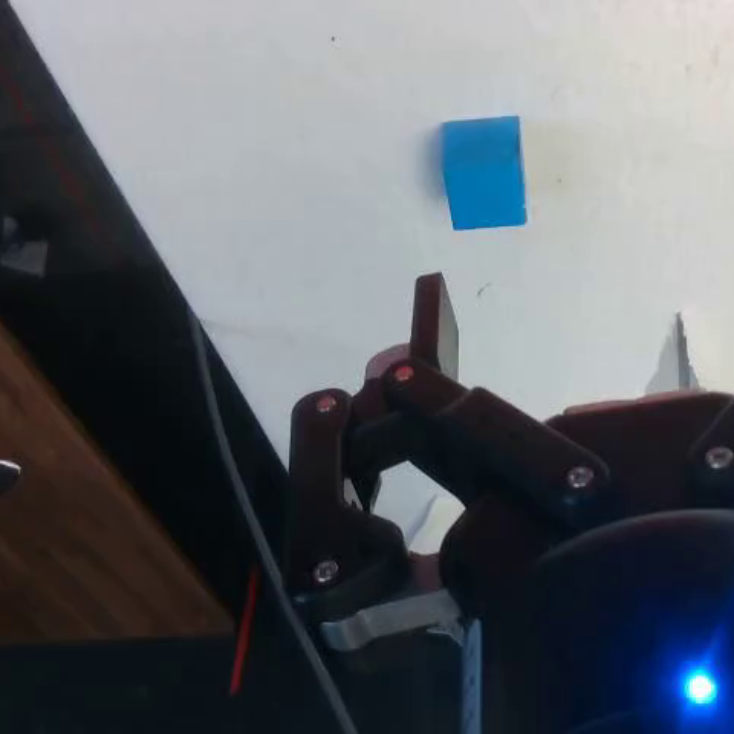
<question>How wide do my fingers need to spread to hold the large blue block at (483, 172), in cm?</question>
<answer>about 5.2 centimeters</answer>
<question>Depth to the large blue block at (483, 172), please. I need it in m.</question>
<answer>about 0.571 meters</answer>
